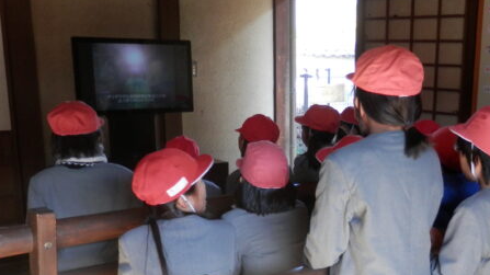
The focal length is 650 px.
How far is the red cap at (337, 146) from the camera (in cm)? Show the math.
Opposite edges: (316, 159), (357, 134)
Real size ≈ 16.5 cm
Size in pixels = √((357 − 316)² + (159 − 134)²) = 48 px
Distance = focal length × real size / size in pixels = 650 × 16.5 / 48 = 223.4 cm
